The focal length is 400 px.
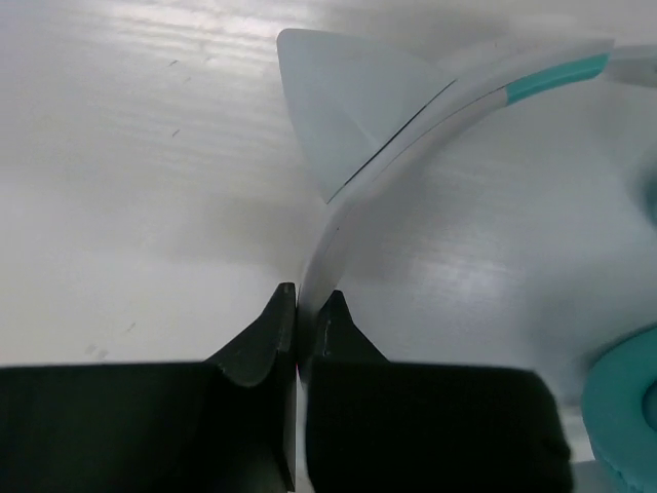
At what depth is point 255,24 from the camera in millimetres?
133

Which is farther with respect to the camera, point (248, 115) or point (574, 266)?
point (574, 266)

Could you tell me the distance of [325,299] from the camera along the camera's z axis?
5.03 inches

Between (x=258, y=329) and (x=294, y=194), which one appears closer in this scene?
(x=258, y=329)

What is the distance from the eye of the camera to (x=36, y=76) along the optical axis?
0.141 m

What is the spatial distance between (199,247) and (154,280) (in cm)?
2.7

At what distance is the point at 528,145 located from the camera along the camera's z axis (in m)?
0.147

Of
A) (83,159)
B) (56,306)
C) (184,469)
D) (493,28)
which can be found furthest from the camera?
(56,306)

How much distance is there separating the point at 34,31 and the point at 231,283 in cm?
11.2

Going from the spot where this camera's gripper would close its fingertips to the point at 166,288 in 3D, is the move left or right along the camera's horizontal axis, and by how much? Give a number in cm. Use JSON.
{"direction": "left", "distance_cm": 6.4}

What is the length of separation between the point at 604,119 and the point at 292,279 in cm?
13.2

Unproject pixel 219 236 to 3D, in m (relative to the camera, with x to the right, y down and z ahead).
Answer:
(-0.044, -0.005, 0.164)

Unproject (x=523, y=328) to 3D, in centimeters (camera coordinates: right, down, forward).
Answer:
(8.7, 3.5, 17.8)

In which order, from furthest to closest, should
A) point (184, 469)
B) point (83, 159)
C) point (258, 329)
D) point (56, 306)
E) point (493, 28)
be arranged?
point (56, 306)
point (83, 159)
point (493, 28)
point (258, 329)
point (184, 469)

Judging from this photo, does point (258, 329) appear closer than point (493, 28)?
Yes

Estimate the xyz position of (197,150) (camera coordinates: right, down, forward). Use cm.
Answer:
(-4.9, -3.7, 15.0)

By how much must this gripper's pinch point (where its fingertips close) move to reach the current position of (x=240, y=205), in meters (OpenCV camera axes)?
(-0.028, -0.034, 0.009)

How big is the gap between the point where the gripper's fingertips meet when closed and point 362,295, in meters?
0.032

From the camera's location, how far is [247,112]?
5.69 inches

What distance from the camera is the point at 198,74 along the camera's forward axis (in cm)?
14.0

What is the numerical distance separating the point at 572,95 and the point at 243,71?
0.115m

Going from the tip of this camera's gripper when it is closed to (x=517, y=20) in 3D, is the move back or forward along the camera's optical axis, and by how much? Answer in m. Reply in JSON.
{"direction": "back", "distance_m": 0.019}

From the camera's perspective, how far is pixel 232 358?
0.081 meters

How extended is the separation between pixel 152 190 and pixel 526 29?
14.5 centimetres

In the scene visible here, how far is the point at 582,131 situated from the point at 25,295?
238 millimetres

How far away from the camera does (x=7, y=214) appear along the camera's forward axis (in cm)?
16.2

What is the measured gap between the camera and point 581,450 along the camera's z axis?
0.668ft
